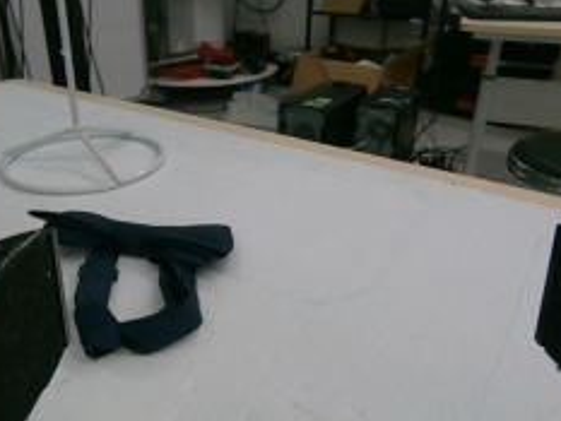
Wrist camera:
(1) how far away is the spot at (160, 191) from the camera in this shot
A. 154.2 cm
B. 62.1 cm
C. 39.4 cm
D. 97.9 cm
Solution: C
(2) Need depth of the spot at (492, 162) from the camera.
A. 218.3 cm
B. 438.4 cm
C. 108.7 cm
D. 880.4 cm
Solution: A
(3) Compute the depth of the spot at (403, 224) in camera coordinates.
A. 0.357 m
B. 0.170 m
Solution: A
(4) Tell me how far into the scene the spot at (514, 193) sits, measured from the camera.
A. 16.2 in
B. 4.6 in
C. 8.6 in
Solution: A
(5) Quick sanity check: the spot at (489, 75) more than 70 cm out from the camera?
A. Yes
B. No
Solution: A
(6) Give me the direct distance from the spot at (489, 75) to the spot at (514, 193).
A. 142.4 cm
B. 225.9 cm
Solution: A
